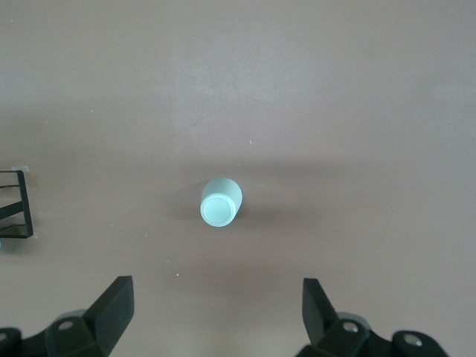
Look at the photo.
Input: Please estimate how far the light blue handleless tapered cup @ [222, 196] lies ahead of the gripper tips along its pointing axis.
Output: 286 mm.
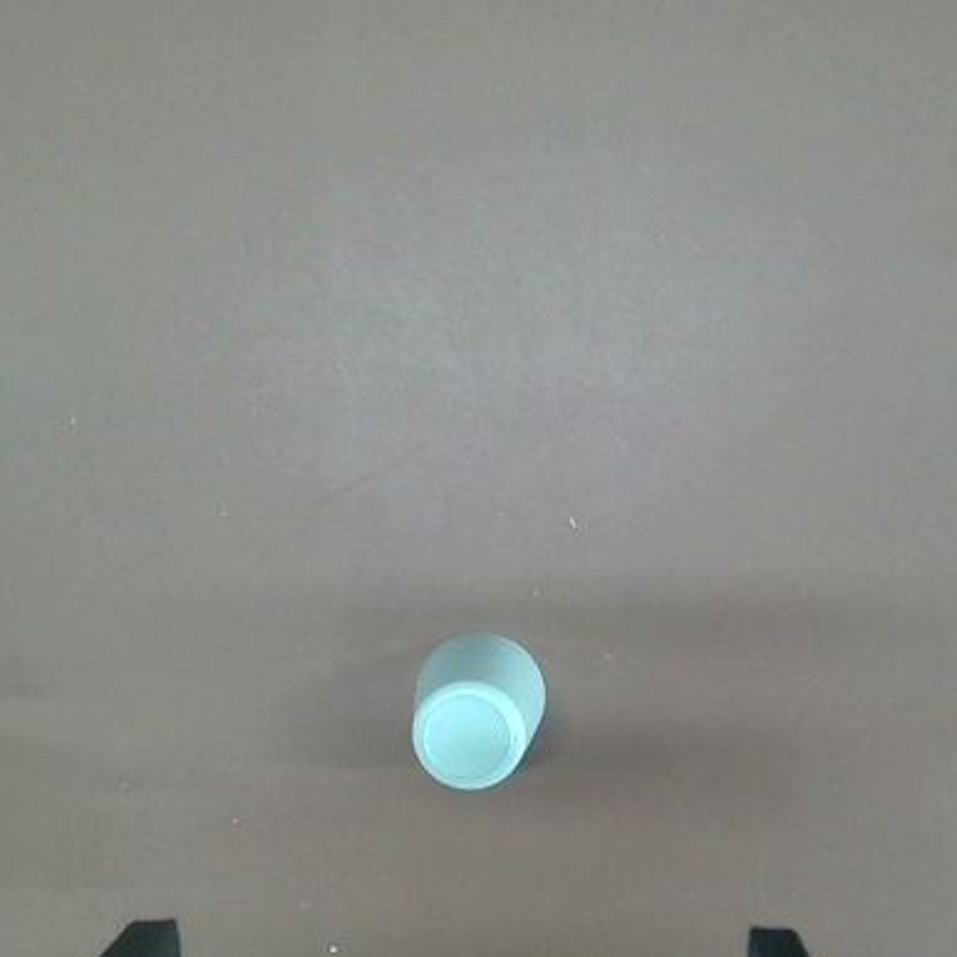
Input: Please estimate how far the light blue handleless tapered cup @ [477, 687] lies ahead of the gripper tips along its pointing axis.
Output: 305 mm.
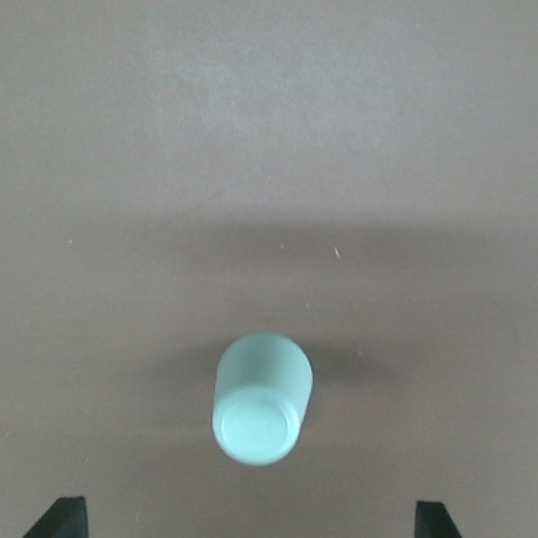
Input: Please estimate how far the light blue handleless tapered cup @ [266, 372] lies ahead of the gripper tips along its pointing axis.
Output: 208 mm.
